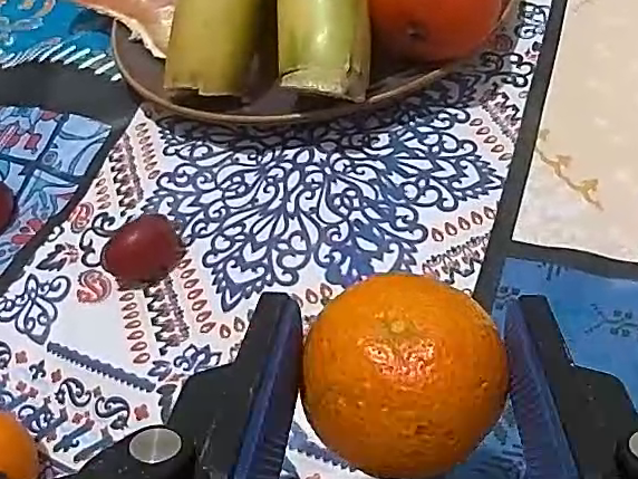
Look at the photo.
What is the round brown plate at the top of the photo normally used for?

Holding or serving food

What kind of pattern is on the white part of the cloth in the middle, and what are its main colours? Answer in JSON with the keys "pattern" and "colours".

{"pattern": "ornate swirls and leaf shapes", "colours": ["blue", "red"]}

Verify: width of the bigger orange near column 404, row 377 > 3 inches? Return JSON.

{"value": false}

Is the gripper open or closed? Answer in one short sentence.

The gripper is closed around an orange, with its jaws held apart by the fruit.

